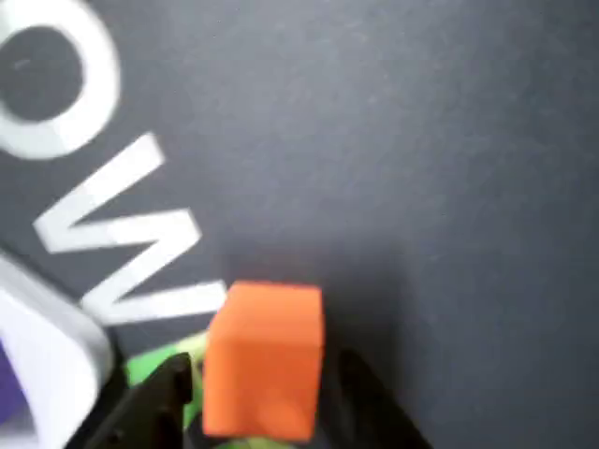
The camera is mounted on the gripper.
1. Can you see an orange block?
Yep
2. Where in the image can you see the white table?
The camera can't see the white table from here.
